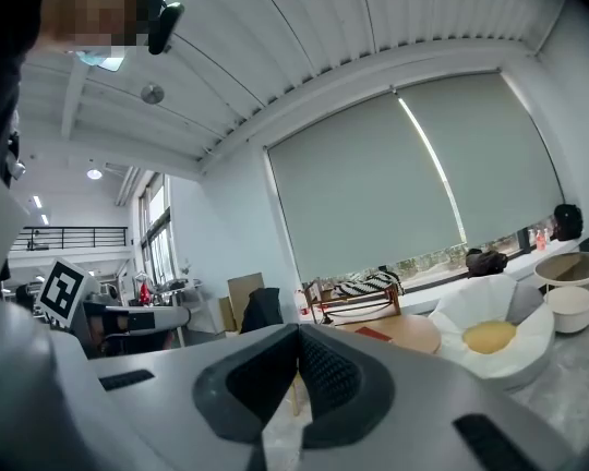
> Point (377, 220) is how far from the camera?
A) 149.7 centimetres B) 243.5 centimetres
A
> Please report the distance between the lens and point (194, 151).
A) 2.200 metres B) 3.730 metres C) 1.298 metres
A
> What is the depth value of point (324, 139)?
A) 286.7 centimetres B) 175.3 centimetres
B
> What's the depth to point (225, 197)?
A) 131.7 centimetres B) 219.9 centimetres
B
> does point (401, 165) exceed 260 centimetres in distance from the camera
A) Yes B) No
B
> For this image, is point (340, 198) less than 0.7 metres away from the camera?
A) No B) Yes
A
